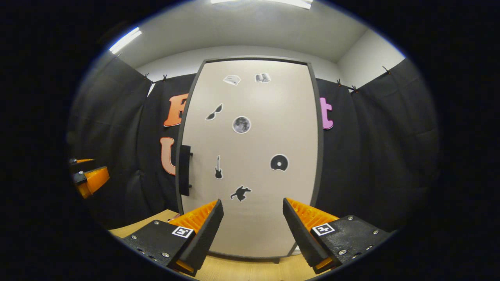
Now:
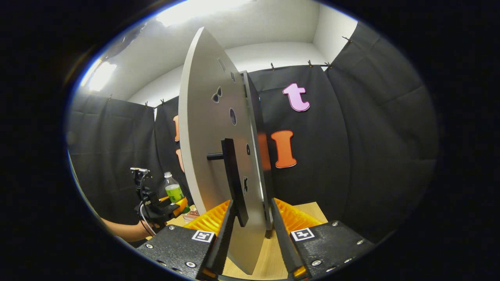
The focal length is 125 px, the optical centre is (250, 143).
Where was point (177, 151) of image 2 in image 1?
[163, 139]
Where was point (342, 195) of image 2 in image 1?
hidden
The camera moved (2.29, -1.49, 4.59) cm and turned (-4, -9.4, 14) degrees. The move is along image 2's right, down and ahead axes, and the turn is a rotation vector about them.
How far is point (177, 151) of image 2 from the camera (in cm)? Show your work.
Same point in image 1: (163, 139)
Lens distortion: too large to triangulate
Depth ~ 90.1 cm
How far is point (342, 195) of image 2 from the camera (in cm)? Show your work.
Same point in image 1: hidden, so can't triangulate
Depth ~ 68.7 cm
